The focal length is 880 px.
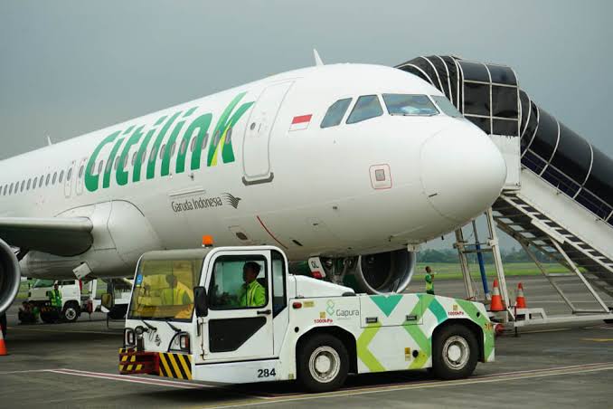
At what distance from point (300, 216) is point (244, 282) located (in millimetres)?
3330

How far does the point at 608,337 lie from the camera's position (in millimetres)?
15891

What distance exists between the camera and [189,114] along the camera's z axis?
643 inches

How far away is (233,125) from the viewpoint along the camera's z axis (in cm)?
1421

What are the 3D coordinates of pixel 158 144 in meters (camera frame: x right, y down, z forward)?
(-2.74, -1.12, 16.30)

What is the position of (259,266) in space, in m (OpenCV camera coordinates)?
(-0.52, 0.69, 9.79)

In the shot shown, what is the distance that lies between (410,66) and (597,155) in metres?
4.65

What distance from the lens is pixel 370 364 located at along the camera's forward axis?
10.1 metres

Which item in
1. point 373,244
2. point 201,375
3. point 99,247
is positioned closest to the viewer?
point 201,375

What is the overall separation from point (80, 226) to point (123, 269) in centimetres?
121

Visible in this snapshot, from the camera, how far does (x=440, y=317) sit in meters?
10.6

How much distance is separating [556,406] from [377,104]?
568cm

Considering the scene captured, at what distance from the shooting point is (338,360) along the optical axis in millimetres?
9875

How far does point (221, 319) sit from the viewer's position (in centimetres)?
940

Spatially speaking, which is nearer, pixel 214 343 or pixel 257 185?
pixel 214 343

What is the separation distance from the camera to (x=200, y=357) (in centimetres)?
920

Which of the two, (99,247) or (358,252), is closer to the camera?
(358,252)

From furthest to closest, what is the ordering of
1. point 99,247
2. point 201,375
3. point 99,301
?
point 99,301 > point 99,247 > point 201,375

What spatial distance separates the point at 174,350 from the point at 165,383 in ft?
5.62

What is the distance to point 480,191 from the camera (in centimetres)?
1152

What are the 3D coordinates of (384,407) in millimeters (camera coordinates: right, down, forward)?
(759, 1971, 8523)

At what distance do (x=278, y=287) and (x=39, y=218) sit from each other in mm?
10547

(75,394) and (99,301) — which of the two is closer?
(75,394)
